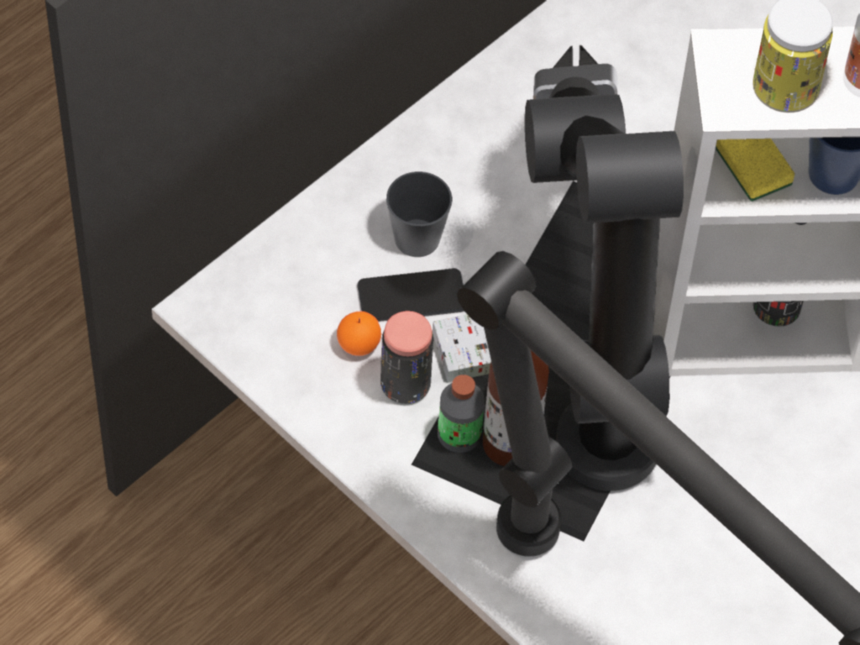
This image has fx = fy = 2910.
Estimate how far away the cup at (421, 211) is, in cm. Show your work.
Real span ≈ 11.6 cm
Opposite edges: (413, 171), (430, 253)
Apparent span = sqrt((430 - 413)^2 + (253 - 171)^2) = 84 px
Depth = focal length * real span / apparent span = 2910 * 11.6 / 84 = 401.9 cm
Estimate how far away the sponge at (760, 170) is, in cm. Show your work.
Real span ≈ 8.2 cm
Opposite edges: (740, 139), (775, 192)
Apparent span = sqrt((775 - 740)^2 + (192 - 139)^2) = 64 px
Depth = focal length * real span / apparent span = 2910 * 8.2 / 64 = 372.8 cm
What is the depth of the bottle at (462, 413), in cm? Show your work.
Real span ≈ 5.6 cm
Opposite edges: (439, 411), (482, 415)
Apparent span = sqrt((482 - 439)^2 + (415 - 411)^2) = 43 px
Depth = focal length * real span / apparent span = 2910 * 5.6 / 43 = 379.0 cm
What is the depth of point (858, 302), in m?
3.891
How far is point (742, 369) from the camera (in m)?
3.942
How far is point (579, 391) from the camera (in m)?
3.404
